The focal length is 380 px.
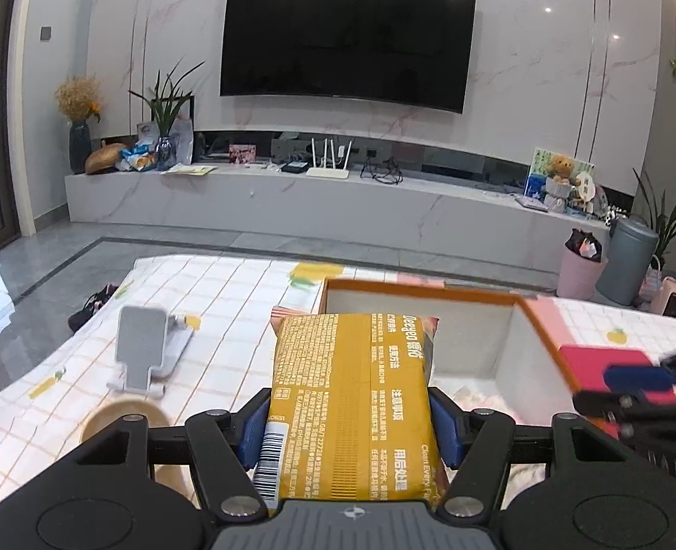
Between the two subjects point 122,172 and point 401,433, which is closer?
point 401,433

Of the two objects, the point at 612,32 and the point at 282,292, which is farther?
the point at 612,32

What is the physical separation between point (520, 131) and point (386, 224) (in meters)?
0.878

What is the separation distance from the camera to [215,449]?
0.075 meters

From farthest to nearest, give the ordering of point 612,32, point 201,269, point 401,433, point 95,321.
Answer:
point 612,32 > point 201,269 > point 95,321 > point 401,433

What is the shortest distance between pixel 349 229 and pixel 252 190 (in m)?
0.509

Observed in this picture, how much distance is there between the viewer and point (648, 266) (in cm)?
142.6

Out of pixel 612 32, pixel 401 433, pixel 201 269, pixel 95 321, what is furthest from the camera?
pixel 612 32

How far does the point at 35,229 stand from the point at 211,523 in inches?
103.48

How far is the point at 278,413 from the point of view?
0.118m

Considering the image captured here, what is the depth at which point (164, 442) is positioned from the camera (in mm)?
84

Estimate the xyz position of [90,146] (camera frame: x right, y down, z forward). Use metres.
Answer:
(-1.544, -0.835, 1.915)

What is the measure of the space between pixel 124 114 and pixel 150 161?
463 millimetres

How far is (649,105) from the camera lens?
4.805 ft

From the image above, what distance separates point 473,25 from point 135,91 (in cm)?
189.3

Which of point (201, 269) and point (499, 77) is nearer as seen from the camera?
point (201, 269)

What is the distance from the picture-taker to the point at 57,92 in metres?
1.611

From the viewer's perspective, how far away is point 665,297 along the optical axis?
1253 millimetres

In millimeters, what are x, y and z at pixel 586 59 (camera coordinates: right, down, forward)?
(1287, -1181, 1453)

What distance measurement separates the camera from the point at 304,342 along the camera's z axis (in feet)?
0.483

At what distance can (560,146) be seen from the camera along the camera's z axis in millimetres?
1700

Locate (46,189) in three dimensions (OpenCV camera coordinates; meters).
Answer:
(-1.872, -0.592, 1.873)

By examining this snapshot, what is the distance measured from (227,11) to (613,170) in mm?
2234
